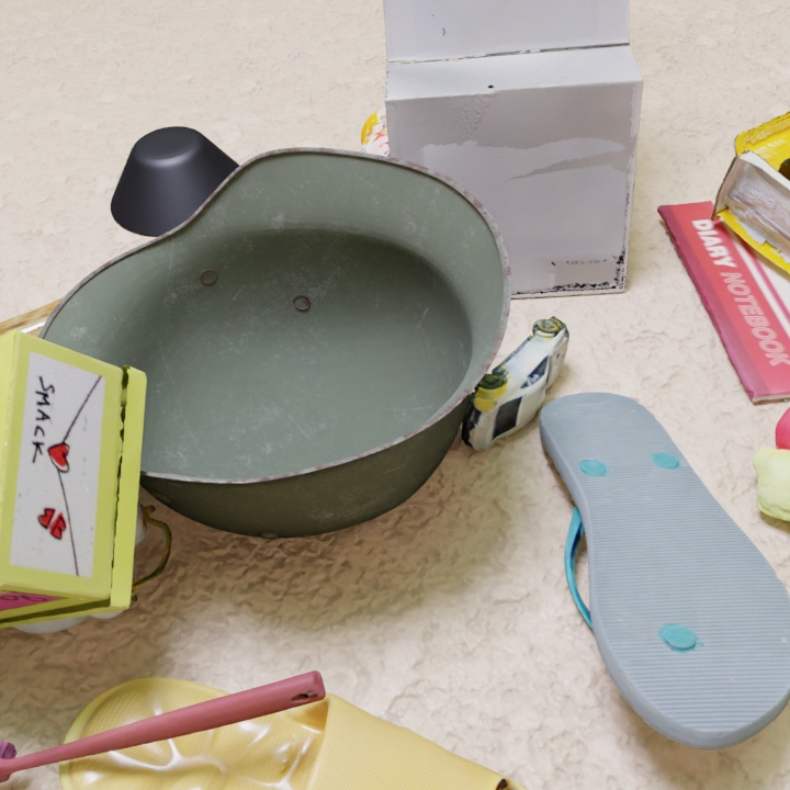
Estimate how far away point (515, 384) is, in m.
0.625
